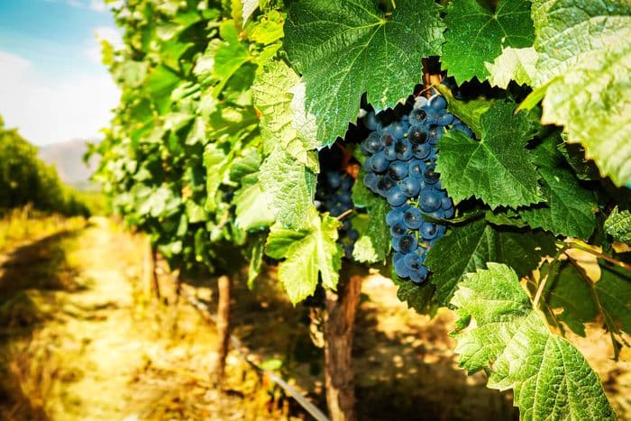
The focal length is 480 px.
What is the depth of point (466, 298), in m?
0.38
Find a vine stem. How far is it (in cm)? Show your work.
Position in the image: (599, 255)
Edge pixels: (566, 242), (630, 268)
Size in the image = √((630 − 566)² + (268 − 242)²) = 69 px
True size ≈ 5.9 cm
Distance from the camera = focal length × true size ÷ size in the image = 480 × 5.9 ÷ 69 = 41.0 cm
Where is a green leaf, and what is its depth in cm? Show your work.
Position in the image: (481, 251)
Edge pixels: (426, 265), (553, 237)
Size in the image = √((553 − 426)² + (265 − 237)²) = 130 px
True size ≈ 12.6 cm
Distance from the camera = focal length × true size ÷ size in the image = 480 × 12.6 ÷ 130 = 46.5 cm
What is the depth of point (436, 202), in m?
0.45
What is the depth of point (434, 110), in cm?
44.1
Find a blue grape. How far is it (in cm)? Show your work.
Position in the image: (411, 181)
Edge pixels: (409, 279), (415, 98)
Size in the image = √((415 − 409)² + (279 − 98)²) = 181 px
True size ≈ 17.7 cm
Distance from the camera = focal length × true size ÷ size in the image = 480 × 17.7 ÷ 181 = 46.9 cm
